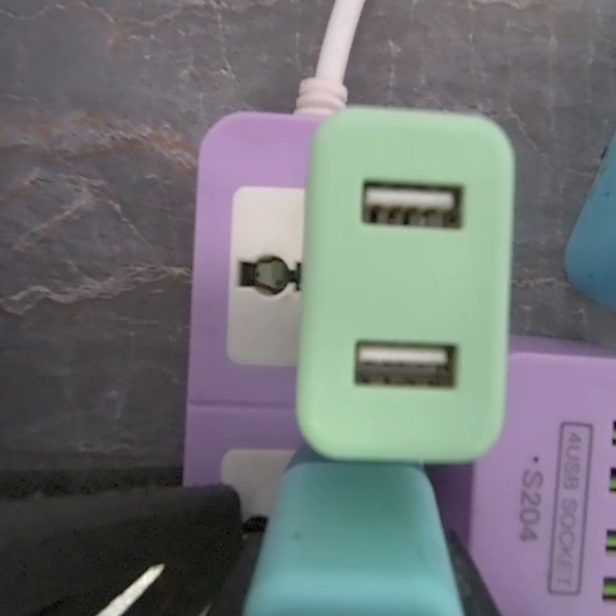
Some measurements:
Does the plug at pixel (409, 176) fall short of being as far from the camera as the purple socket strip? -> yes
After a horizontal flip of the picture, which one should I tell a viewer is the rightmost, the purple socket strip or the plug? -> the plug
Would pulling the plug to the right bring it closer to the centre of the photo? -> no
With the least rotation, the arm should get the purple socket strip off the edge of the image. Should the camera yaw right or left? -> left
